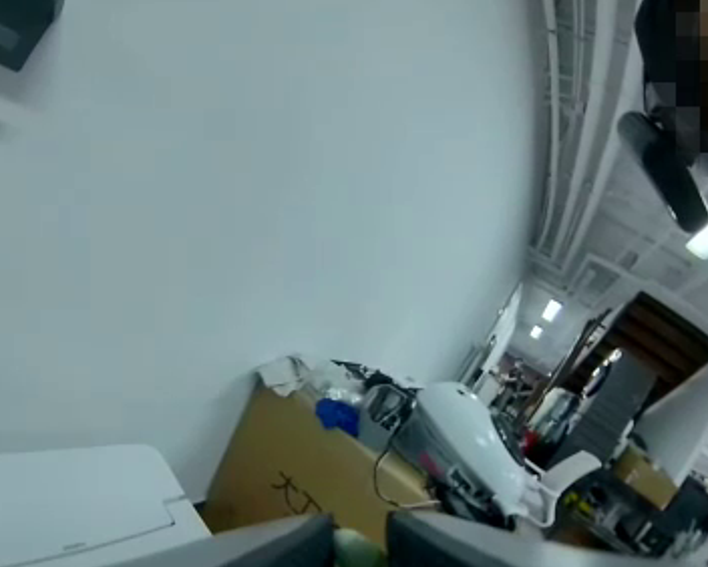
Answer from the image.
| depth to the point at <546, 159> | 222.4cm |
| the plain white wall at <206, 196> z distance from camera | 52.3cm |
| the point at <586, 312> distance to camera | 378.1cm |
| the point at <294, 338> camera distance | 86.2cm |
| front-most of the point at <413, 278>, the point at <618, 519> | The point at <413, 278> |
